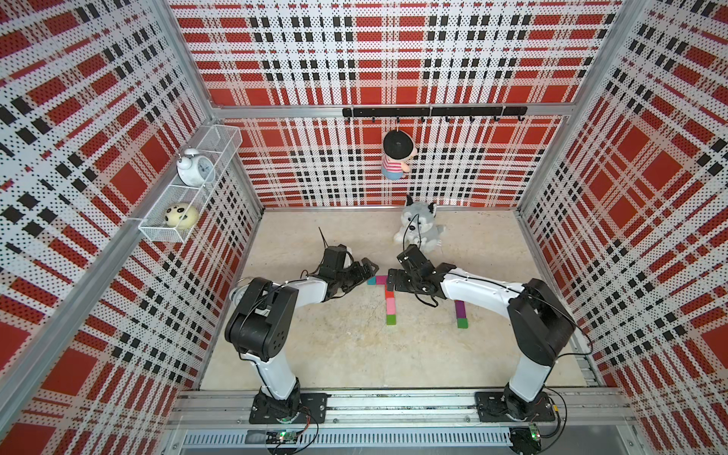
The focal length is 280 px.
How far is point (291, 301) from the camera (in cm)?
51.5
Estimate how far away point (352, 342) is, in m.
0.874
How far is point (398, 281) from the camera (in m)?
0.824
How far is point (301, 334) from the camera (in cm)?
88.3
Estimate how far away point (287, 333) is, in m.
0.535
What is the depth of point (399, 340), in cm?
86.4
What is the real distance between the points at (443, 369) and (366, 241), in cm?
54.7
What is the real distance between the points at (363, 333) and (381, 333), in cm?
5.7
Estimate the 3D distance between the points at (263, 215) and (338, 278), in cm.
61.6
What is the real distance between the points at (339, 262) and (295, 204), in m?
0.597
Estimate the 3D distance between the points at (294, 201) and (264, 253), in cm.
29.1
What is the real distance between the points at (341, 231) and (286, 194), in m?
0.306
